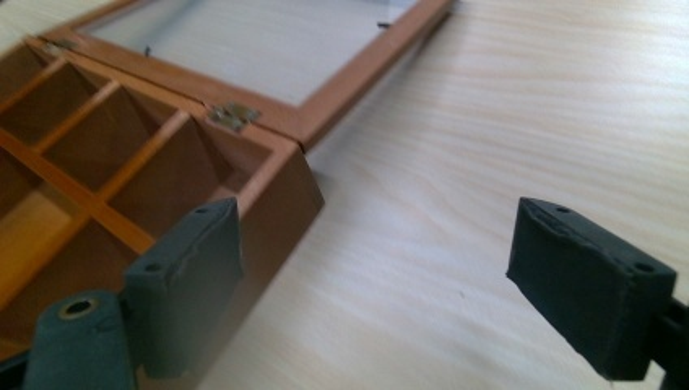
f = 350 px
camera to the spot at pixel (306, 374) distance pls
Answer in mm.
151 mm.
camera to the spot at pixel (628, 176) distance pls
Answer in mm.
168 mm.
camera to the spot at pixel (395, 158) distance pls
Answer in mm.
200 mm.
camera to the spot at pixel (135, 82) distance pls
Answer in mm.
199 mm.
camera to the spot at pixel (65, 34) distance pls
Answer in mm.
256 mm.
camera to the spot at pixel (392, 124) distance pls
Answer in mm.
213 mm.
